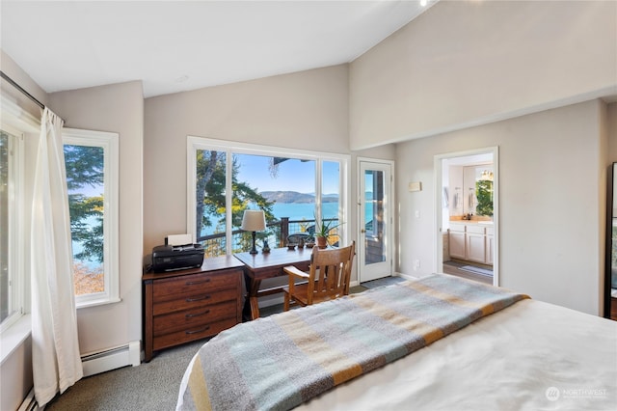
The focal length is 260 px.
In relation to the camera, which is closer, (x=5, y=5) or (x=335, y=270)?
(x=5, y=5)

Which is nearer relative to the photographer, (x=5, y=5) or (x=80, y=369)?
(x=5, y=5)

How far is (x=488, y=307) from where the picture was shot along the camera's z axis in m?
1.43

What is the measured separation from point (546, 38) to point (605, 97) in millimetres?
1036

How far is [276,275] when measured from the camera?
8.59 ft

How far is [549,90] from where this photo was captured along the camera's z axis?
2.08 m

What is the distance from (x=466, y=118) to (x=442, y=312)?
6.71 ft

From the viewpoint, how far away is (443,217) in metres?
5.89

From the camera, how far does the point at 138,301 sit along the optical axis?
2.21 m

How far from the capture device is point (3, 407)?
146cm

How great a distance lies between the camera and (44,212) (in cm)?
173

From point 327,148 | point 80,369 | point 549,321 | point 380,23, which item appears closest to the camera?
point 549,321

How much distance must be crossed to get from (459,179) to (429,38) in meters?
4.01

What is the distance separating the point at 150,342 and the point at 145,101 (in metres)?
2.26

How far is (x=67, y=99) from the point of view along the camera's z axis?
203 cm

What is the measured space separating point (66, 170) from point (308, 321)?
216 cm

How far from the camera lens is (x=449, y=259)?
5.72 meters

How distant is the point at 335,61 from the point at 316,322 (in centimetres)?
359

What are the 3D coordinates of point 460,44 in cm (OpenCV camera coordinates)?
(155, -164, 267)

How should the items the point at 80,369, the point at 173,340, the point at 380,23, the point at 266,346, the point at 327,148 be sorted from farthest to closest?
the point at 327,148
the point at 380,23
the point at 173,340
the point at 80,369
the point at 266,346

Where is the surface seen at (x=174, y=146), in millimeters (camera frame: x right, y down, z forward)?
(-1411, -622, 2740)

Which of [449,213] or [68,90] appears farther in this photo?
[449,213]

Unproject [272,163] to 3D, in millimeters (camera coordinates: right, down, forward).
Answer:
(-486, -564, 3516)
